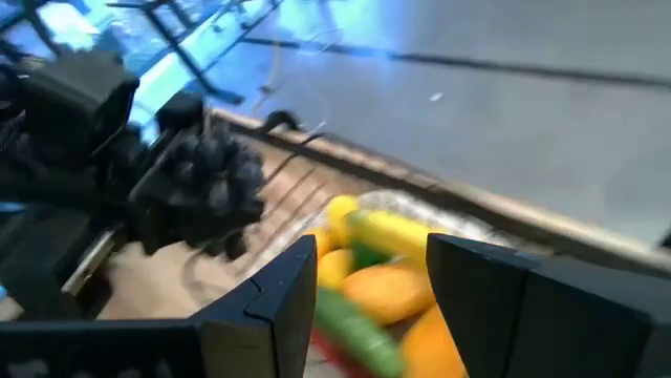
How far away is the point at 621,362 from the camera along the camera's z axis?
4.2cm

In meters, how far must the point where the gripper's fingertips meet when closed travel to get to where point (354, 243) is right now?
0.288

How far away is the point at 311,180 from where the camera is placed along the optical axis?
54.8 centimetres

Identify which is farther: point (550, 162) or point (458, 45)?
point (458, 45)

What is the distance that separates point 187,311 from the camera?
0.478 m

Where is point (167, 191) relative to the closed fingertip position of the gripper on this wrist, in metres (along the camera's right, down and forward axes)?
(-0.131, -0.017, 0.124)

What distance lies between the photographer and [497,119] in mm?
1646

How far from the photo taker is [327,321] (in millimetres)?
317

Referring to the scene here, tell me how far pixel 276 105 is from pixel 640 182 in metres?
1.978

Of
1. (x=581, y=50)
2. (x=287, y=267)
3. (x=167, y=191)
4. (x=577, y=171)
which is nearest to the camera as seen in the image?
(x=287, y=267)

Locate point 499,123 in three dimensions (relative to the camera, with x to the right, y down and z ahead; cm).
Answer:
(75.6, -32.1, 162.8)

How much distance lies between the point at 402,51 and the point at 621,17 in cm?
117.5

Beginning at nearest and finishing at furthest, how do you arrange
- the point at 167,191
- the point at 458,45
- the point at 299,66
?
the point at 167,191 → the point at 458,45 → the point at 299,66

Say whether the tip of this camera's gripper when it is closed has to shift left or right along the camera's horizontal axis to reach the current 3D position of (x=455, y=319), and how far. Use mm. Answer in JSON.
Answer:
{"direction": "right", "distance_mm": 18}

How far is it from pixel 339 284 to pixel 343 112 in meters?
1.788

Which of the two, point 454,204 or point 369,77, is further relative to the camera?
point 369,77

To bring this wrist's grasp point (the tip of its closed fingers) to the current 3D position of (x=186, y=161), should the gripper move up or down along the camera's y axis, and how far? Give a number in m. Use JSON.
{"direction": "up", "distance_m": 0.039}

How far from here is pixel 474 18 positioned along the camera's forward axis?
2.206 m

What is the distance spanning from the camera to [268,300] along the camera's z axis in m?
0.064

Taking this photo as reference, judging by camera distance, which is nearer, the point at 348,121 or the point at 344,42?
the point at 348,121

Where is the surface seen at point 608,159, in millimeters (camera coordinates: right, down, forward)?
(1058, -123, 1336)

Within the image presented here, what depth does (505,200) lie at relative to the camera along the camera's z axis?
0.409m

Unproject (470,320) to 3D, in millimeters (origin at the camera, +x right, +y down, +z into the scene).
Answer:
(30, 31, 79)

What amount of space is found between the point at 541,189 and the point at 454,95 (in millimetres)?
734

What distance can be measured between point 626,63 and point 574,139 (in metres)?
0.524

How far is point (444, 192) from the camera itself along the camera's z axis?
0.432 metres

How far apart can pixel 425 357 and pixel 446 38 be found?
7.486 ft
